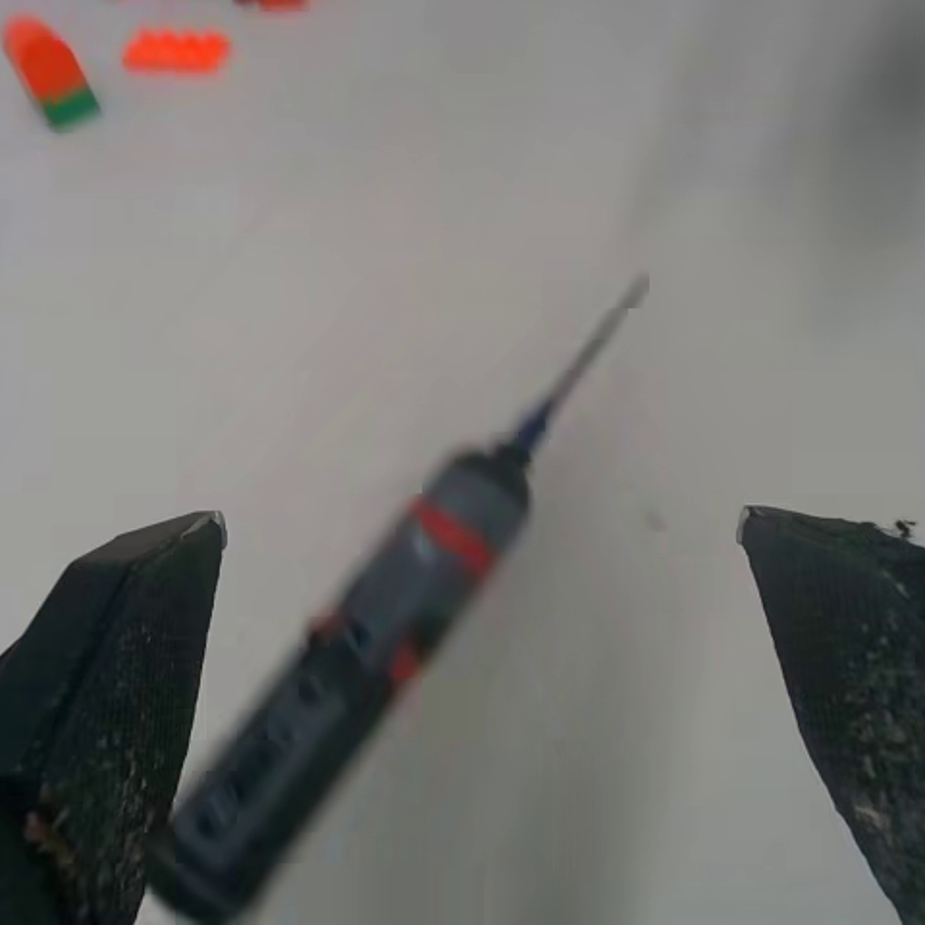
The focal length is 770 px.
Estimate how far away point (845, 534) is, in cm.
8.3
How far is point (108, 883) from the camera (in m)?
0.066
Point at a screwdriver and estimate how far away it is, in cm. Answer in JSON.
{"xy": [232, 833], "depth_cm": 11.9}
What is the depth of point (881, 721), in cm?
7.3
